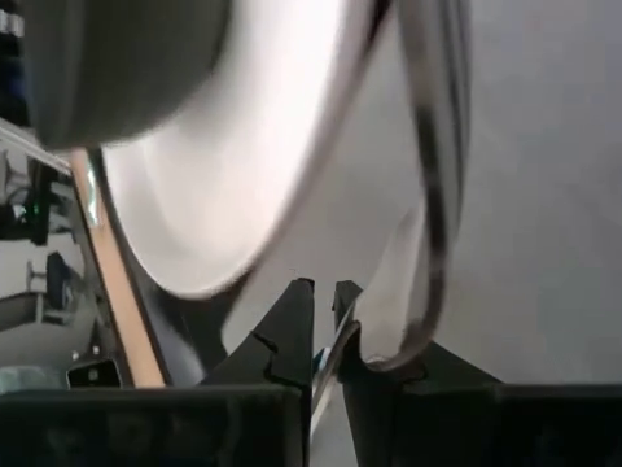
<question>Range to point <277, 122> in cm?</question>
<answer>Approx. 17.6 centimetres.</answer>
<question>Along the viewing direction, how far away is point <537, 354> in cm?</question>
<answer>Approx. 9.6 centimetres.</answer>
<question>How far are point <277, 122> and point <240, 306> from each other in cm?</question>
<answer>Approx. 9.1 centimetres.</answer>
